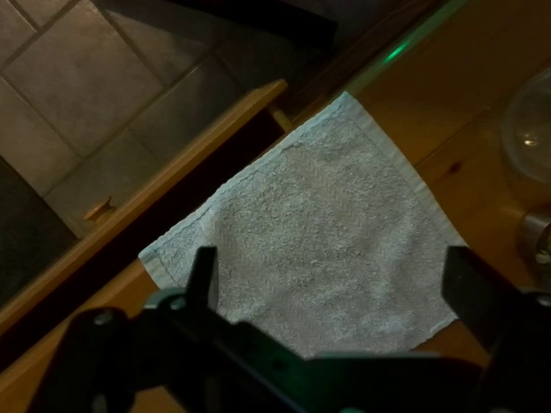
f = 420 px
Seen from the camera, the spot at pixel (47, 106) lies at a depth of 46.5 inches.
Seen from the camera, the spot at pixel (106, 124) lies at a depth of 47.6 inches.
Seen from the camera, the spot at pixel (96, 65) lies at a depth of 46.2 inches.
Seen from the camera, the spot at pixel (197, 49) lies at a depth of 46.9 inches.
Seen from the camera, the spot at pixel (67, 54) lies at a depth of 45.6 inches.
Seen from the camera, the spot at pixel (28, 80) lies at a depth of 45.7 inches.
